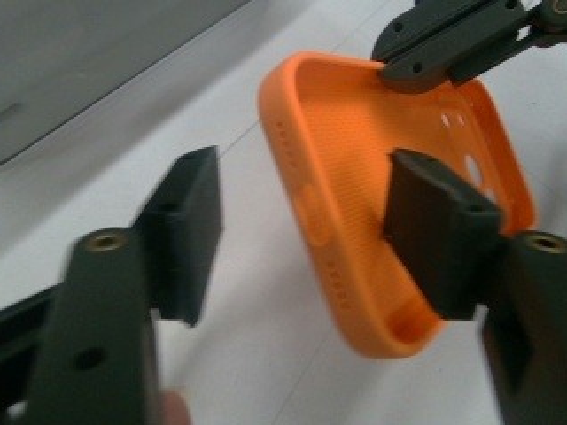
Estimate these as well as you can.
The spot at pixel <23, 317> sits 7.0 centimetres from the camera.
